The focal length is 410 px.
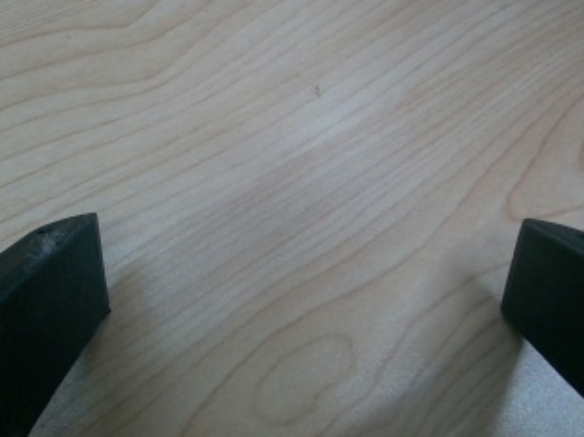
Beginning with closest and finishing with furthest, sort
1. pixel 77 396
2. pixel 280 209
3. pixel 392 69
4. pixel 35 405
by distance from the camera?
pixel 35 405 < pixel 77 396 < pixel 280 209 < pixel 392 69

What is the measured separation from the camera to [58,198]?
104 mm

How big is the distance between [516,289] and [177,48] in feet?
0.374

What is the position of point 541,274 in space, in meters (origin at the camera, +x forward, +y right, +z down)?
(0.077, 0.045, 0.010)

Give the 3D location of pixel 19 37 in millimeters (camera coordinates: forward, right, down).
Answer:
(126, -87, -58)

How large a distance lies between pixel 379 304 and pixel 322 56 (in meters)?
0.079

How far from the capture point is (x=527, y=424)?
0.089 metres

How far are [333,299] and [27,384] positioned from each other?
0.063 metres

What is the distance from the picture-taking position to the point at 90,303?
0.078 metres

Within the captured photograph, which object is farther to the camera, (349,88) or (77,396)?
(349,88)

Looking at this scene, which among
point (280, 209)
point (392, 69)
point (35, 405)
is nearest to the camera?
point (35, 405)

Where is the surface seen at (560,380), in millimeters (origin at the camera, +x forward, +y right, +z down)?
(93, 58, 36)

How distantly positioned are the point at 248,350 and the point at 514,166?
8.7 centimetres

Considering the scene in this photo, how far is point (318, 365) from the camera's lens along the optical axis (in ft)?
0.300

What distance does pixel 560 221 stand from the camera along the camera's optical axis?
111 millimetres

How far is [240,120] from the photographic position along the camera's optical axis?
0.118 meters

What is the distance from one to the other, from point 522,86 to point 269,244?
9.3cm

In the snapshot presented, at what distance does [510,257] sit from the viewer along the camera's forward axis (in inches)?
4.15

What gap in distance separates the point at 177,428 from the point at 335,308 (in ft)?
0.140

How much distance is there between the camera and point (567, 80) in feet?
0.433

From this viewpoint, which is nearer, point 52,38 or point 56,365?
point 56,365

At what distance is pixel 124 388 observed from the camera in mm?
87
